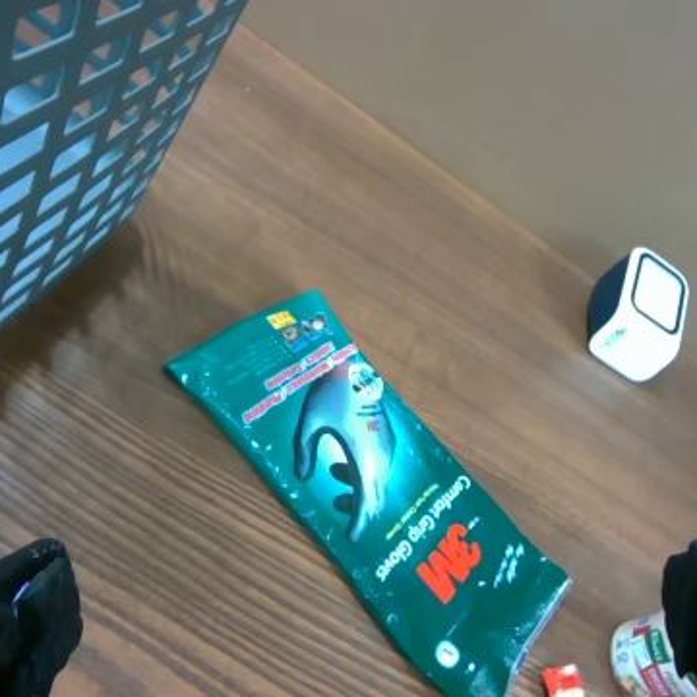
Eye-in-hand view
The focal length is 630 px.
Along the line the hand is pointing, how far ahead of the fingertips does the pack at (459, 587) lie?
0.230m.
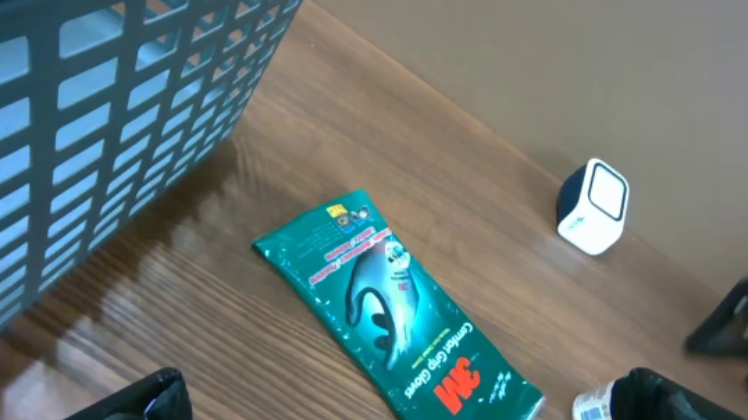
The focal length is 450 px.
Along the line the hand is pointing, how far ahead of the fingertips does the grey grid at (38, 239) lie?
0.134m.
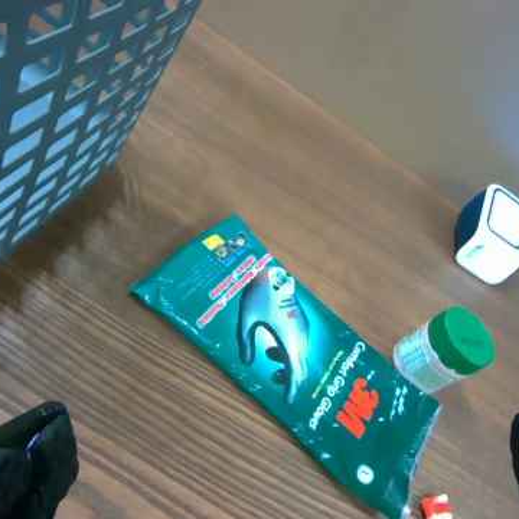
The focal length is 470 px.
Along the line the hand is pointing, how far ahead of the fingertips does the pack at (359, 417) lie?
0.246m.
